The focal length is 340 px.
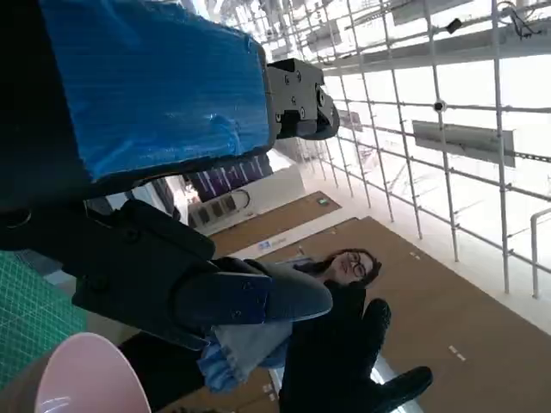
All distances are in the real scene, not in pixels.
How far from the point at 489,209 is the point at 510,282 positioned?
0.653m

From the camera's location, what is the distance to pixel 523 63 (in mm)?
2179

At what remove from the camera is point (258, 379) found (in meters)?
2.193

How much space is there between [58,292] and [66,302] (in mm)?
20

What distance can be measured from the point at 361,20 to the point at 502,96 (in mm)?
1772

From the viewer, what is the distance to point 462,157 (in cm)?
295.1

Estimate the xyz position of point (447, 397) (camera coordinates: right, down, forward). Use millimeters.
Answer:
(951, 1037, 1838)

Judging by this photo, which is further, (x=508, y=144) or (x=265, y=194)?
(x=265, y=194)

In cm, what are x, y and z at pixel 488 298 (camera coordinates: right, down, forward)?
(152.3, 63.7, 237.8)

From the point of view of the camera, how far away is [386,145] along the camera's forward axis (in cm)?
391.8

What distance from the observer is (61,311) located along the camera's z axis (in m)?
0.474

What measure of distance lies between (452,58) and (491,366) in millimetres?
2225

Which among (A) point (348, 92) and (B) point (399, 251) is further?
(A) point (348, 92)

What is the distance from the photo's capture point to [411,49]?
119.44 inches

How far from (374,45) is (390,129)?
88.7 centimetres

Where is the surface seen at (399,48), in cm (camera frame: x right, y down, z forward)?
(118.4, -151.2, 316.0)

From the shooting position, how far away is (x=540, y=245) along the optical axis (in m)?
2.475

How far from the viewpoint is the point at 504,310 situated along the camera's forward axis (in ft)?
7.410

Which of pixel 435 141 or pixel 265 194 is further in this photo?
pixel 265 194

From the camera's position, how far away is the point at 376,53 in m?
3.488

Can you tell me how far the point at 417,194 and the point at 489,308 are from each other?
5.199 feet
